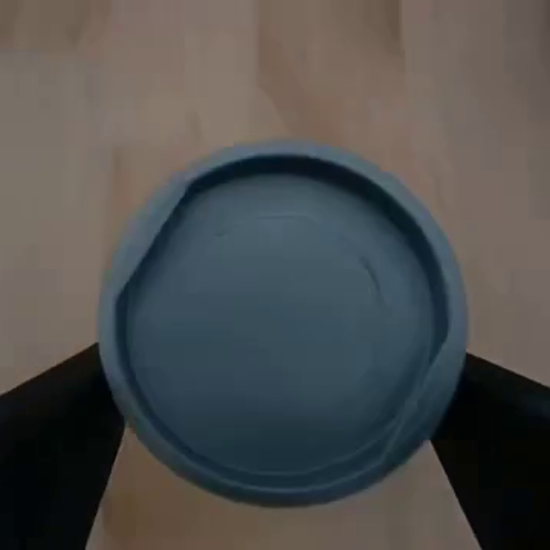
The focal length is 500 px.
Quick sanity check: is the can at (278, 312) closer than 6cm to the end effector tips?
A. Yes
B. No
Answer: A
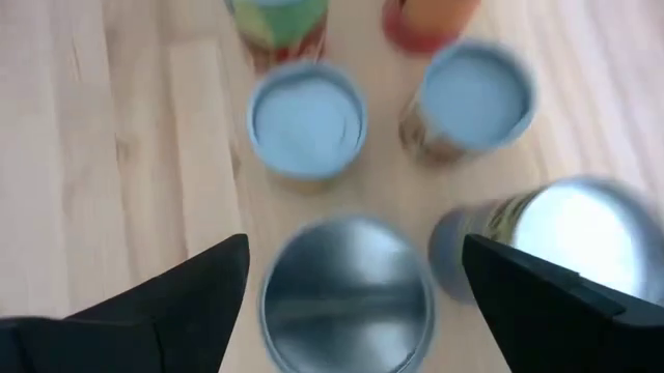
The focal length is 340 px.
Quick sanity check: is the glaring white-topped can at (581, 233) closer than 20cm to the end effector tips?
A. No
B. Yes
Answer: B
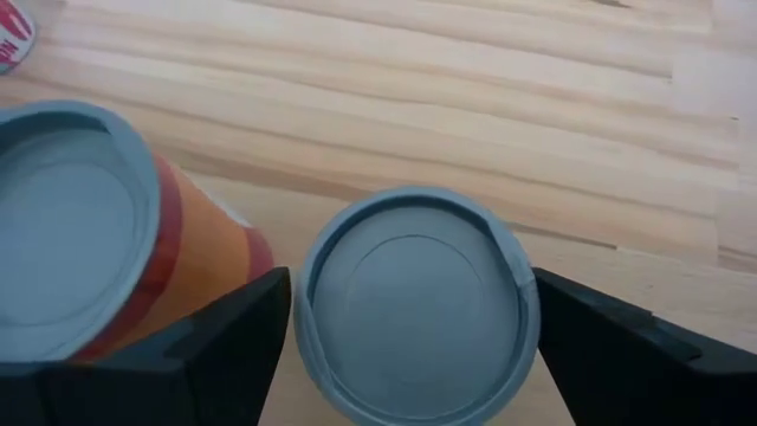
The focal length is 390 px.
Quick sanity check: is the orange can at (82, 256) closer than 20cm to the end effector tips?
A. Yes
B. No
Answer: A
